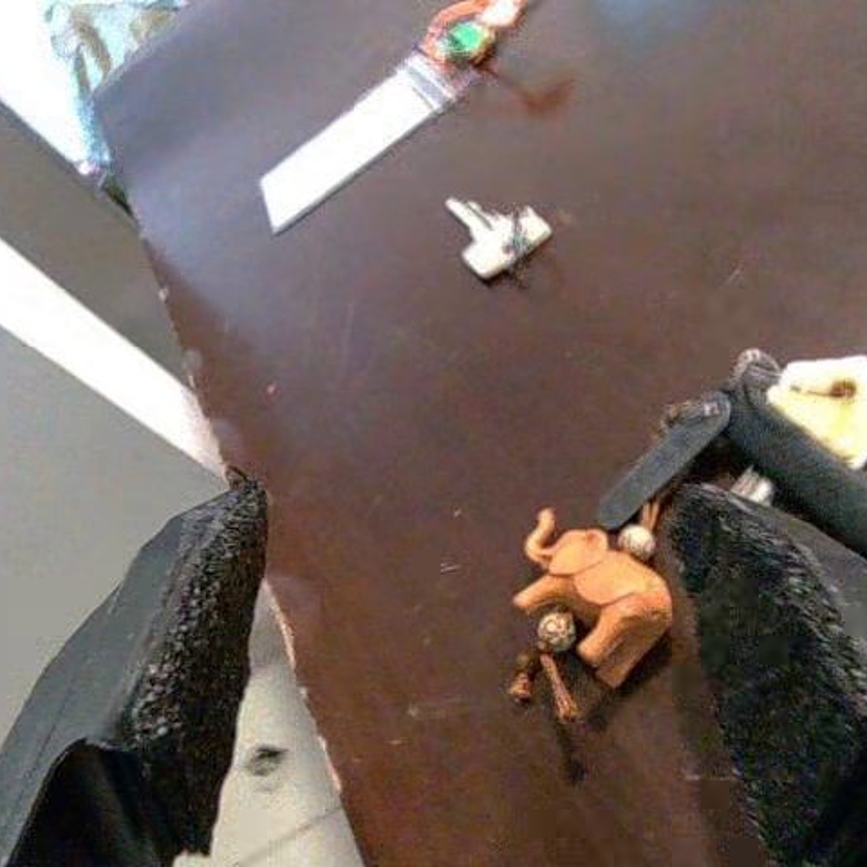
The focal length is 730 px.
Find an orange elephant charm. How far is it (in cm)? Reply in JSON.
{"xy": [611, 591], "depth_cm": 13.6}
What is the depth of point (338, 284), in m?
0.26
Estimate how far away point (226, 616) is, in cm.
8.9
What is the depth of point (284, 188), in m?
0.34
